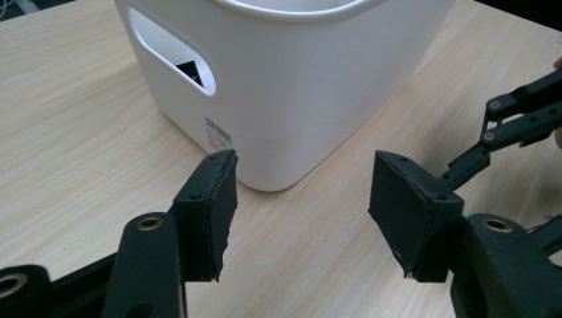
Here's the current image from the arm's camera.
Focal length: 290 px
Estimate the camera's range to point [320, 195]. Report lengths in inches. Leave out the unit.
9.1
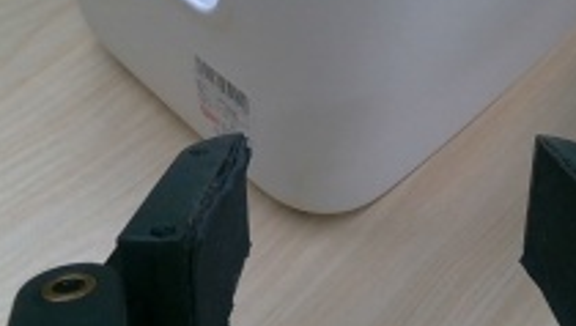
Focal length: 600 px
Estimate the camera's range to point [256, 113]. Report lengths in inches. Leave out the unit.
7.1
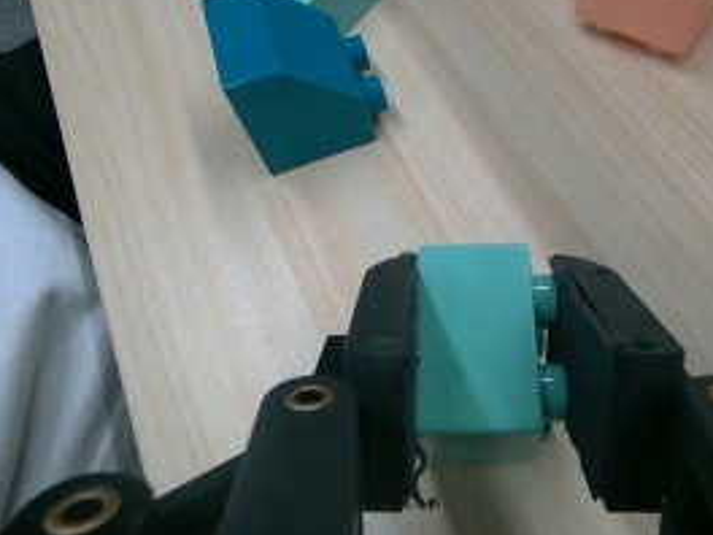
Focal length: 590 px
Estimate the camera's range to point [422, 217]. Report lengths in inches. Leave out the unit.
5.5
